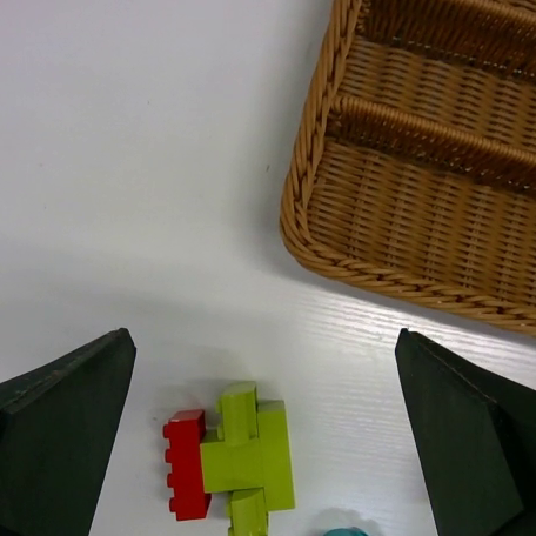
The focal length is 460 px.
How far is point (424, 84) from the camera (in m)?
0.338
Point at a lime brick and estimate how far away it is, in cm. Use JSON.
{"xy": [247, 461], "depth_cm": 29.3}
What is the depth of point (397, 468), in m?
0.327
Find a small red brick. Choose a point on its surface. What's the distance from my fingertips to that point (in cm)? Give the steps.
Where the fingertips would meet: pixel (263, 340), depth ~ 14.9 cm
Small red brick: pixel (186, 463), depth ~ 29.3 cm
Forward = object depth - fingertip depth = 29.3 - 14.9 = 14.4 cm
Right of the fingertips ~ -5.6 cm
Down from the fingertips ~ 9.7 cm
Total distance = sqrt(forward**2 + right**2 + down**2) = sqrt(14.4**2 + (-5.6)**2 + 9.7**2) = 18.2 cm
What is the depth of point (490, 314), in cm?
27.4
